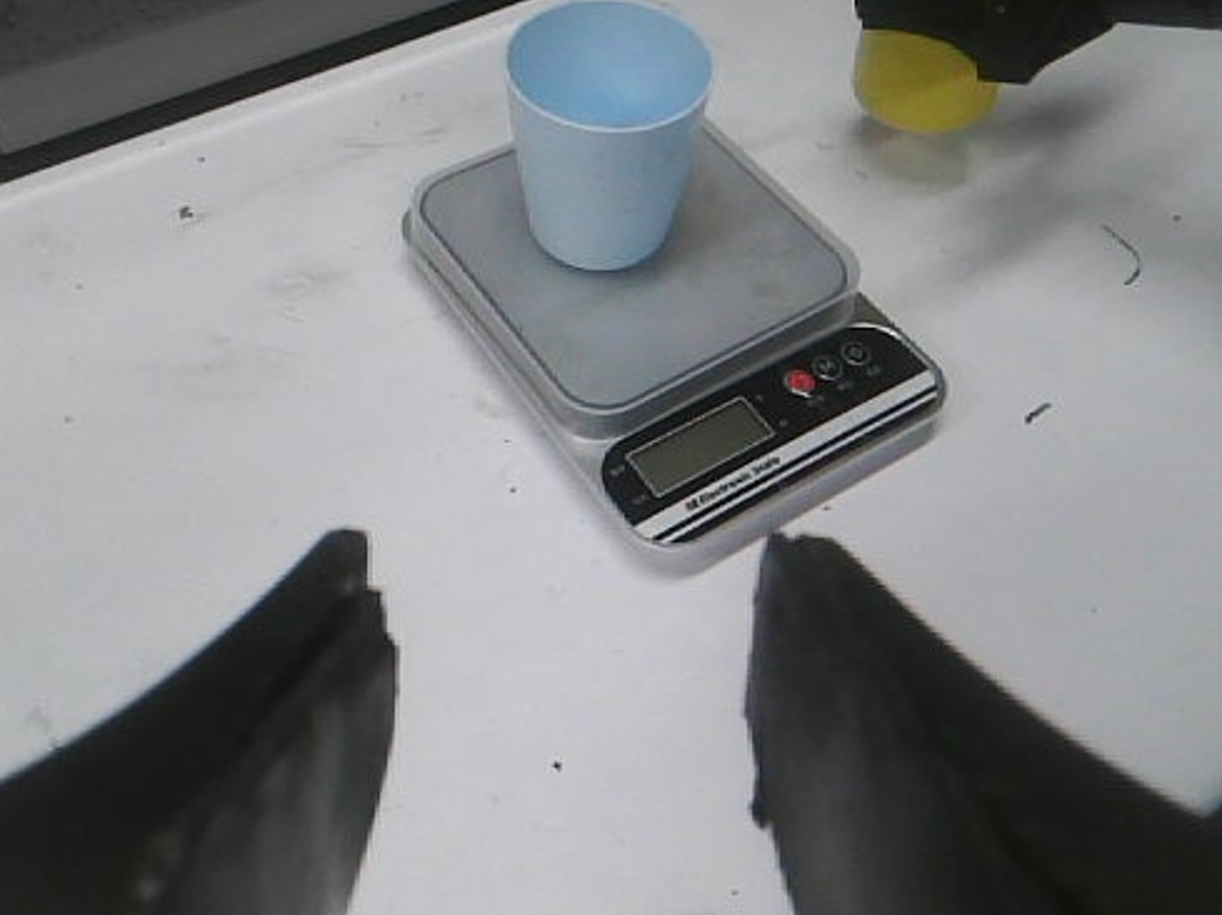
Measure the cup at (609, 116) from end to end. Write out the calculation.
Real span: about 10.0 cm
Edge pixels: (609, 1), (609, 268)
Span in pixels = 268 - 1 = 267 px
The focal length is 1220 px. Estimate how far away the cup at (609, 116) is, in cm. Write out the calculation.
Distance = focal length * real span / span in pixels = 1220 * 10.0 / 267 = 45.7 cm
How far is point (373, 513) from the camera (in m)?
0.448
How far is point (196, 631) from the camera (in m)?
0.416
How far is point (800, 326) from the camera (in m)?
0.475
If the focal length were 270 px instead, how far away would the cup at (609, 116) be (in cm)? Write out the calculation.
Distance = focal length * real span / span in pixels = 270 * 10.0 / 267 = 10.1 cm
